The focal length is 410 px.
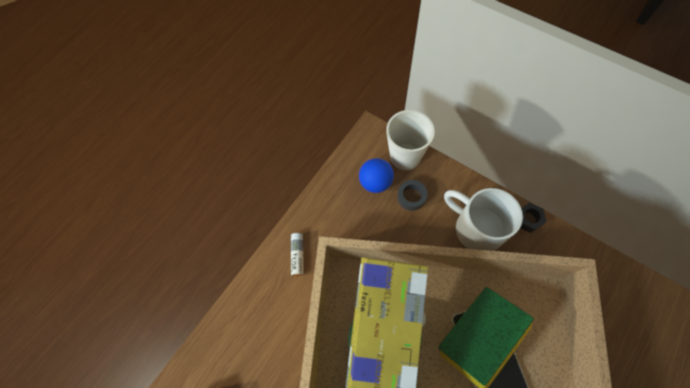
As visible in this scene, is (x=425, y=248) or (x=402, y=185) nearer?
(x=425, y=248)

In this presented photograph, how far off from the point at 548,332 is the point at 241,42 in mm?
1884

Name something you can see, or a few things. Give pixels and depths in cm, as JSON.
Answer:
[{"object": "nut", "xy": [537, 215], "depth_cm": 65.3}, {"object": "sponge", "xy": [485, 337], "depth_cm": 54.3}, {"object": "mug", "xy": [486, 217], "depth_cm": 66.3}]

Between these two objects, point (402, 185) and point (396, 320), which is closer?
point (396, 320)

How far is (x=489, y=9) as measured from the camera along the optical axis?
0.661m

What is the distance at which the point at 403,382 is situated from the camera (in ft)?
1.540

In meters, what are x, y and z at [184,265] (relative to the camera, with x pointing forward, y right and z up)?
(1.599, -0.626, -0.278)

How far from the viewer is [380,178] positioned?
2.121 feet

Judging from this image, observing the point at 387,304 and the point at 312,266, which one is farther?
the point at 312,266

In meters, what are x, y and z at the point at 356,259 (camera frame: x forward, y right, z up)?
(0.648, 0.018, -0.104)

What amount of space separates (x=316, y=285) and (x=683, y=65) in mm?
2131

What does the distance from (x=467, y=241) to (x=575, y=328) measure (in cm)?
18.6

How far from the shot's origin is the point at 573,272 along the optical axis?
0.587m

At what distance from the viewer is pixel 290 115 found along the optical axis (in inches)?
72.36

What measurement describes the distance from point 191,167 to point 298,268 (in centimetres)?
129.4

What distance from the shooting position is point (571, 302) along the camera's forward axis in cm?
59.2

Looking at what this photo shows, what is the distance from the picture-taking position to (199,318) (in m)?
1.519

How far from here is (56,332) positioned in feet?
5.004
